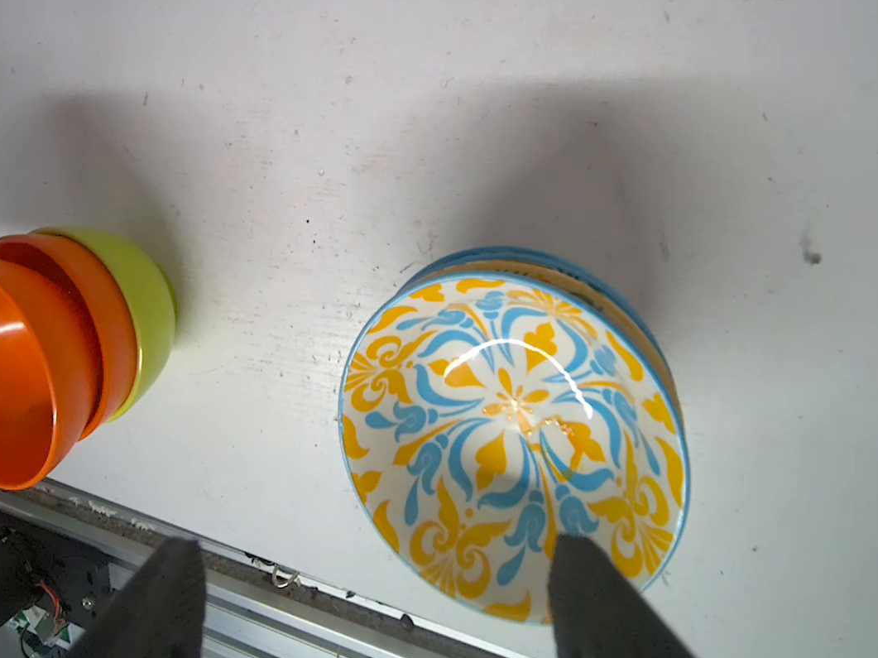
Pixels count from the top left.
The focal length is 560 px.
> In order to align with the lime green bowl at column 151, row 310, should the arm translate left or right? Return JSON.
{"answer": "left"}
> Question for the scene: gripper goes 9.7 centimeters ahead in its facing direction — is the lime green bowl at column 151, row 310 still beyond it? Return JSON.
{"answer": true}
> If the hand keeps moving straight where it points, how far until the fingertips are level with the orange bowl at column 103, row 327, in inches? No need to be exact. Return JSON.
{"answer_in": 7}
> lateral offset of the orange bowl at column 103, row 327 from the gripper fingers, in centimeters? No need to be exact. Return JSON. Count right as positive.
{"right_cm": -14}
